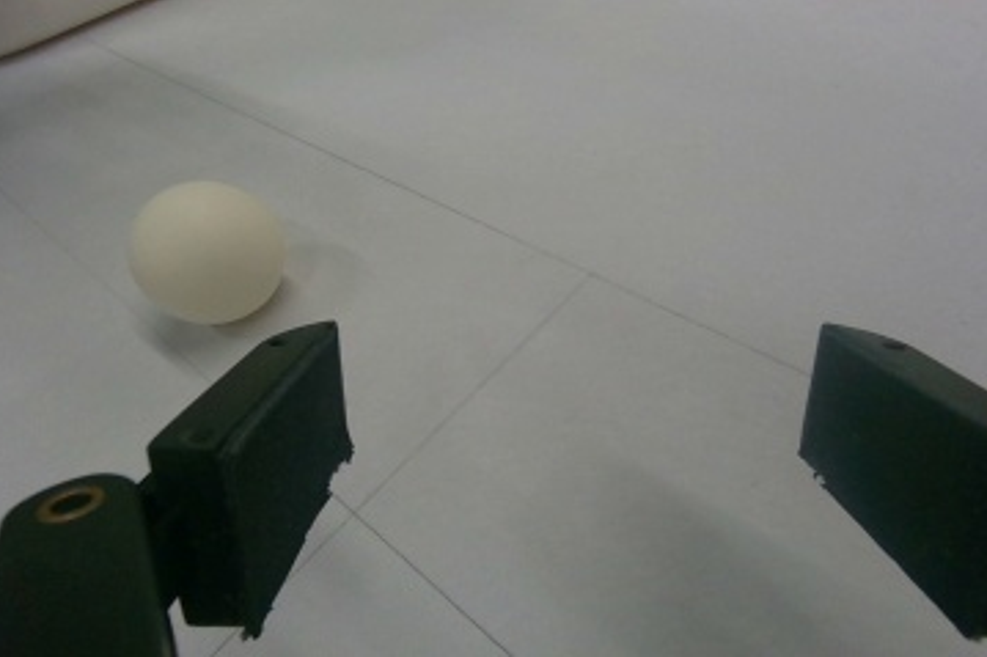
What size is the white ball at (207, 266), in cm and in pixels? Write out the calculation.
Real size ≈ 3.8 cm
Edges: (207, 182), (207, 323)
Size in pixels = 323 − 182 = 141 px
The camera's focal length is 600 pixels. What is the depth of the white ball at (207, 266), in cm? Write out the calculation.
Distance from the camera = focal length × real size ÷ size in pixels = 600 × 3.8 ÷ 141 = 16.2 cm
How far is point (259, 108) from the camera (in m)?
0.268
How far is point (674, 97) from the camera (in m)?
0.237
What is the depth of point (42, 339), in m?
0.184
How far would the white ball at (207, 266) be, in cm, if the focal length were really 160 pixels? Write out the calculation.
Distance from the camera = focal length × real size ÷ size in pixels = 160 × 3.8 ÷ 141 = 4.3 cm
